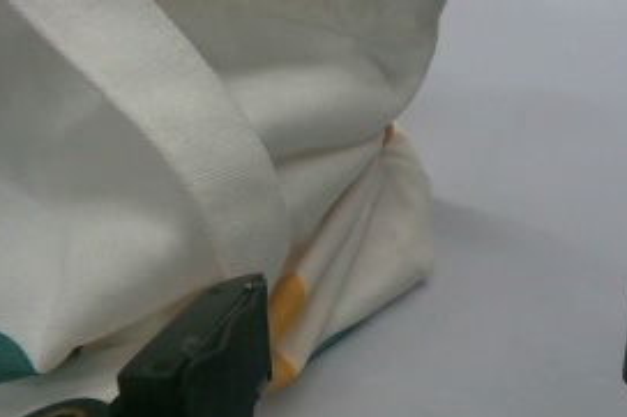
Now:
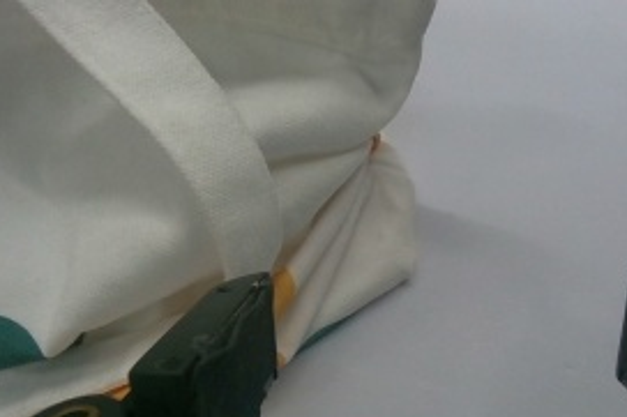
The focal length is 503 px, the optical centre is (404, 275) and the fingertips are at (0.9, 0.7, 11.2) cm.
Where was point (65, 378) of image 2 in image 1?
[62, 393]
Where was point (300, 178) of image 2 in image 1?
[308, 175]
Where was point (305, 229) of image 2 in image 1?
[314, 229]
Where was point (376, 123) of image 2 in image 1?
[389, 112]
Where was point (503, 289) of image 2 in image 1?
[524, 289]
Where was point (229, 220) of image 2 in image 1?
[230, 225]
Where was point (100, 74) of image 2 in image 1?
[83, 65]
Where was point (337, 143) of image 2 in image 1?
[347, 136]
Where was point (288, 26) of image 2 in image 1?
[292, 7]
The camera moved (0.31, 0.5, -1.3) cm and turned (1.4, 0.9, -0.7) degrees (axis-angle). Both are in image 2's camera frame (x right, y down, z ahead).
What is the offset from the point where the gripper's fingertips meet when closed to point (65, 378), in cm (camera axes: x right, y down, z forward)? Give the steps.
Same point in image 1: (62, 393)
Lens distortion: small
Corrected for the turn = (62, 393) rotated by (-1.4, -0.9, 0.7) degrees = (47, 403)
Parallax in y = 403 − 378 = 25 px
Pixels from centre = 403 − 275 = 128 px
Depth = (focal length × move down − pixels from centre × move ahead) / parallax = (503 × 0.5 − 128 × (-1.3)) / 25 = (251.5 − (-166.4)) / 25 = 417.9 / 25 = 16.7 cm
Right of the camera ≈ -11.4 cm
Down from the camera ≈ 3.5 cm
Offset = (right, down, depth) − fingertips = (-11.4, 3.5, 16.7) − (0.9, 0.7, 11.2) = (-12.3, 2.8, 5.5) cm
Between the fingers? no
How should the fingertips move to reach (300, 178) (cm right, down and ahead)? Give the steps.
Same point in image 1: (308, 175)
Lens distortion: small
Corrected for the turn = (308, 175) rotated by (-1.4, -0.9, 0.7) degrees = (301, 186)
Parallax in y = 186 − 178 = 8 px, too small to triangulate
Depth by eye ≈ 16.0 cm
Right of the camera = (x − centre x) × depth / focal length = (300 − 404) × 16.0 / 503 = -3.3 cm
Down from the camera = (y − centre y) × depth / focal length = (178 − 275) × 16.0 / 503 = -3.1 cm
Offset = (right, down, depth) − fingertips = (-3.3, -3.1, 16.0) − (0.9, 0.7, 11.2) = (-4.2, -3.8, 4.8) cm
Between the fingers? no
